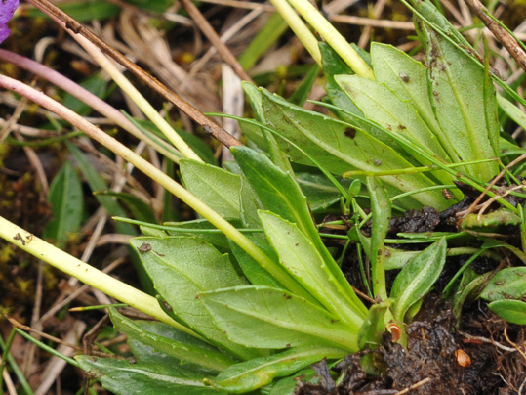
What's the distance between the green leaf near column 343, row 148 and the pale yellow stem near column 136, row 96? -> About 5.3 cm, straight-line.
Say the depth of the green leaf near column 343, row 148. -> I'd estimate 18.0 cm.
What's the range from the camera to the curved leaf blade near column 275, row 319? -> Its depth is about 16.2 cm.
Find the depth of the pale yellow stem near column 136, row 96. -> Looks like 19.4 cm.
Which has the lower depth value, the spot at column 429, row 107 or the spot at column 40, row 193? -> The spot at column 429, row 107, I think.
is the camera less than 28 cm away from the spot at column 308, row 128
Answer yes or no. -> yes
